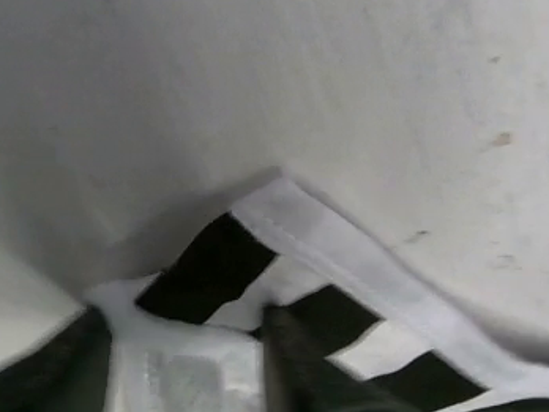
1. Which is the more distant of the surface at [434, 291] and the surface at [194, 406]?
The surface at [194, 406] is further.
2. Compute the depth of the surface at [407, 258] in camera coordinates. Answer in cm.
13.4 cm from the camera.
3. the surface at [369, 349] vs the surface at [201, 164], which is further away
The surface at [369, 349] is more distant.
4. How far is the surface at [308, 190] from where the picture was taken, in cm?
That's 11.9 cm.
5. Tell me the distance between the surface at [308, 190] and the surface at [407, 258]. Answer in cm.
approx 3.0 cm
6. Can you tell how far the surface at [180, 19] is from the camera, in cm?
The surface at [180, 19] sits about 9.3 cm away.
7. Measure the straight-line distance from the surface at [201, 164] to the surface at [369, 349]. Answer in cm.
I get 7.0 cm.
8. If you stretched a string from the surface at [180, 19] straight to the surface at [434, 291], how long would it be, in cm?
That's roughly 8.5 cm.
